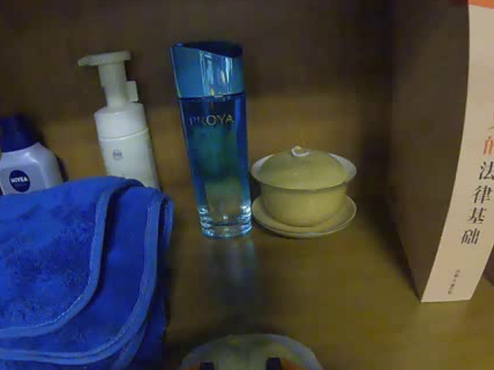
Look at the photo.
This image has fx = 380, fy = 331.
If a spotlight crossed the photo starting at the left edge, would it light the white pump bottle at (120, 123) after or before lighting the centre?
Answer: before
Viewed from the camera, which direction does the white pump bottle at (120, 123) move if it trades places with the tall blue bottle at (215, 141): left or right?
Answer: right
